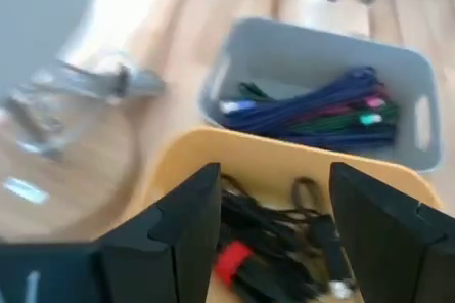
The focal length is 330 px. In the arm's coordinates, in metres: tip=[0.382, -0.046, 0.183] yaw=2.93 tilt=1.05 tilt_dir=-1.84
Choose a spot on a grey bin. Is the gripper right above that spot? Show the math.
Grey bin: at (289, 57)
Spot straight below the gripper: (244, 294)
Error right in the picture ≈ 0.046 m
Error up in the picture ≈ 0.227 m
Picture right, in the arm's axes = (cos(yaw), sin(yaw)) = (cos(2.93), sin(2.93)) = (-0.978, 0.210)
Picture up, in the arm's axes = (-sin(yaw), cos(yaw)) = (-0.210, -0.978)
Move = error right × picture right + error up × picture up = 0.046 × (-0.978, 0.210) + 0.227 × (-0.210, -0.978) = (-0.093, -0.212) m
Goal = tip + move = (0.382, -0.046) + (-0.093, -0.212) = (0.289, -0.258) m
Distance to move = √((-0.093)² + (-0.212)²) = 0.232 m
Lined up (within 0.02 m)? 0.232 ≥ 0.02, so no
